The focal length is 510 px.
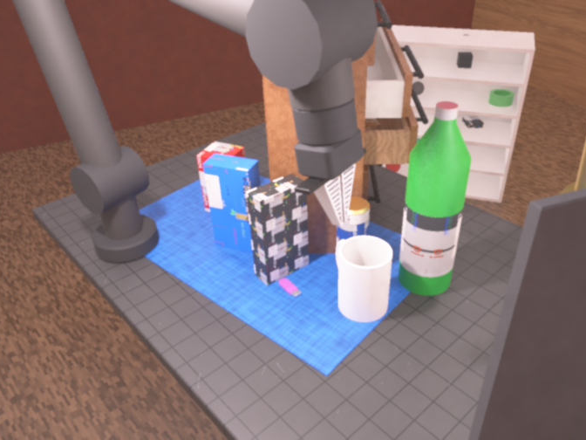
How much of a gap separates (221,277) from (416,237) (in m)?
0.344

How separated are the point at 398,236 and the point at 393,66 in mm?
318

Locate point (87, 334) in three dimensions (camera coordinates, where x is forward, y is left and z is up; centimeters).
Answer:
(190.7, 75.8, -42.4)

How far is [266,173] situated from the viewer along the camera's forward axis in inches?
47.64

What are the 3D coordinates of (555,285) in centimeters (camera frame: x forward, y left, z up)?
(27.0, -14.0, -3.5)

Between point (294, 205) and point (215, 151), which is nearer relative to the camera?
point (294, 205)

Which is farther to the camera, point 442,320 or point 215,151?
point 215,151

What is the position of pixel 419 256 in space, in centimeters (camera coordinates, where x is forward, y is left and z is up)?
(79.9, -20.0, -5.7)

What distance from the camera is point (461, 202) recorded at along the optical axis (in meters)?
0.752

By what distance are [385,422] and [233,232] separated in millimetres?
438

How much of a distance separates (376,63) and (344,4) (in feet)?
1.916

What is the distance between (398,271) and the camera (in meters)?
0.890

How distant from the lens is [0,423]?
1.609 meters

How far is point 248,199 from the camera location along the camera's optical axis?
0.806 meters

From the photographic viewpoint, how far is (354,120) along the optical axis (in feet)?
1.745

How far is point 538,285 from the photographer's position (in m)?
0.265

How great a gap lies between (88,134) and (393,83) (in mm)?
496

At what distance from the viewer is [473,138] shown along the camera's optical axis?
2446 mm

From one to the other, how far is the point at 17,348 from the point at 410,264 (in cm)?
162.4

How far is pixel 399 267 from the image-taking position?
85.8 centimetres
